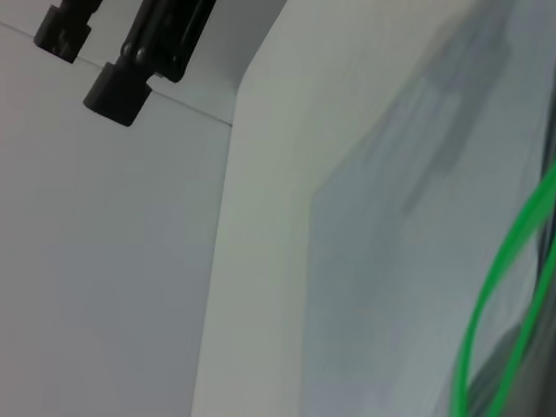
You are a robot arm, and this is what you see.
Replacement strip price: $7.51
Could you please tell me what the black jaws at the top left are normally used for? Gripping and holding objects
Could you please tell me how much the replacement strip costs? The replacement strip costs $7.51.
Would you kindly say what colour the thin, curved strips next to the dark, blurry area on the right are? Bright green
the point at column 425, row 250 vs the point at column 102, row 258, which is further away point at column 102, row 258
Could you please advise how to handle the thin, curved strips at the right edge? Hold them gently and avoid pulling hard, as they look thin and may bend or tear.
